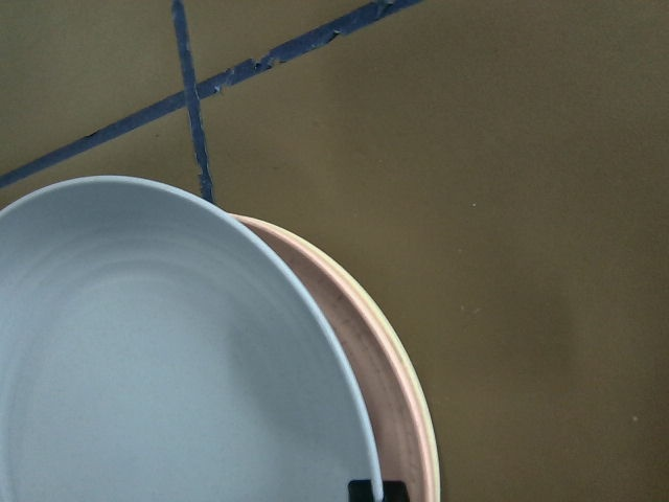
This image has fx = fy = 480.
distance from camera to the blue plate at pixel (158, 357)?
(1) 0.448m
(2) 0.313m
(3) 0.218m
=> (3)
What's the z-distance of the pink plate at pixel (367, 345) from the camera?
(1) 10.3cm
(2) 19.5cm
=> (2)
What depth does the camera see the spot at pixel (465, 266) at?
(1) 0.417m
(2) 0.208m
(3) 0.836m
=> (2)
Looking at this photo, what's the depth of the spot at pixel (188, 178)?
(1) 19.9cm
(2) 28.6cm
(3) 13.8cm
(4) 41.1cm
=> (2)
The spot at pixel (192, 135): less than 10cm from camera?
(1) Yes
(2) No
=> (2)
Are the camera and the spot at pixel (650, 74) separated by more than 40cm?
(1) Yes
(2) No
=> (2)
